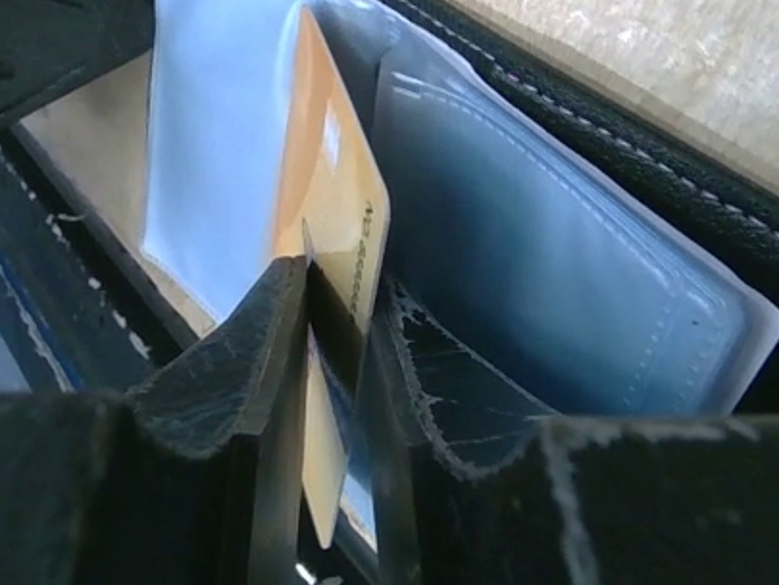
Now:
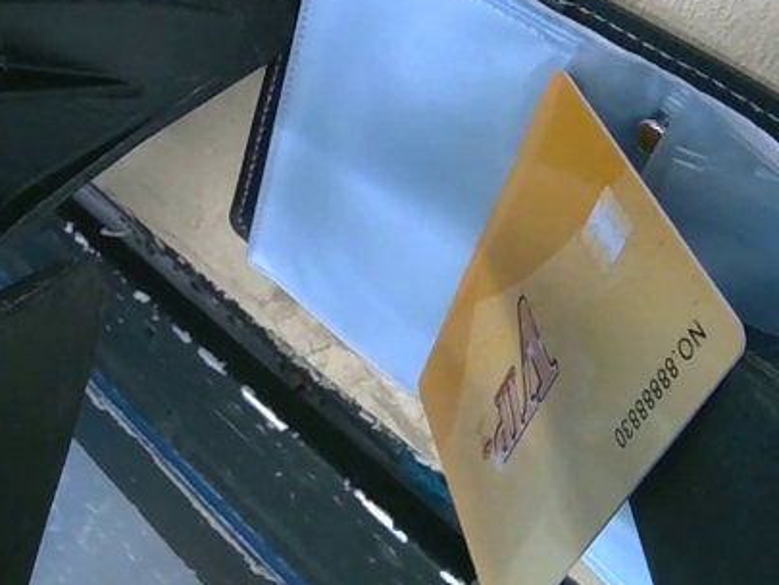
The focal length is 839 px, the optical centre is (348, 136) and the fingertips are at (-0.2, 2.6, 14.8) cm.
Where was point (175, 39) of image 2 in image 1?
[42, 28]
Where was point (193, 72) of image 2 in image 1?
[60, 60]
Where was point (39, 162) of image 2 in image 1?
out of view
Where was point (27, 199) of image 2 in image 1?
out of view
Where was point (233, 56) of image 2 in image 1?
[97, 49]
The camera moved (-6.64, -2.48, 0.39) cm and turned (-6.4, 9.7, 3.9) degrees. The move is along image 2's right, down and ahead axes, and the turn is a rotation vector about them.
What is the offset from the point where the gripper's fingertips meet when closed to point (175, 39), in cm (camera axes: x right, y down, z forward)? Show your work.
Match in image 1: (42, 28)
Lens distortion: small
With the camera's turn undone = (42, 28) rotated by (6.4, -9.7, -3.9) degrees = (-151, -54)
Parallax in x = -151 - 175 = -326 px
Pixels from centre = -151 - 348 = -499 px
Depth = (focal length * move right - pixels from centre * move ahead) / parallax = (839 * (-6.64) - (-499) * 0.39) / (-326) = (-5570.96 - (-194.61)) / (-326) = -5376.35 / (-326) = 16.5 cm
Right of the camera = (x - centre x) * depth / focal length = (175 - 348) * 16.5 / 839 = -3.4 cm
Down from the camera = (y - centre y) * depth / focal length = (39 - 136) * 16.5 / 839 = -1.9 cm
From the fingertips = (right, down, depth) - fingertips = (-3.4, -1.9, 16.5) - (-0.2, 2.6, 14.8) = (-3.2, -4.5, 1.7) cm
Between the fingers? no
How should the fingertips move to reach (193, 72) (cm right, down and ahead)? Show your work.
Match in image 1: (60, 60)
Lens distortion: small
With the camera's turn undone = (60, 60) rotated by (6.4, -9.7, -3.9) degrees = (-125, -19)
Parallax in x = -125 - 193 = -318 px
Pixels from centre = -125 - 348 = -473 px
Depth = (focal length * move right - pixels from centre * move ahead) / parallax = (839 * (-6.64) - (-473) * 0.39) / (-318) = (-5570.96 - (-184.47)) / (-318) = -5386.49 / (-318) = 16.9 cm
Right of the camera = (x - centre x) * depth / focal length = (193 - 348) * 16.9 / 839 = -3.1 cm
Down from the camera = (y - centre y) * depth / focal length = (72 - 136) * 16.9 / 839 = -1.3 cm
From the fingertips = (right, down, depth) - fingertips = (-3.1, -1.3, 16.9) - (-0.2, 2.6, 14.8) = (-2.9, -3.9, 2.1) cm
Between the fingers? no
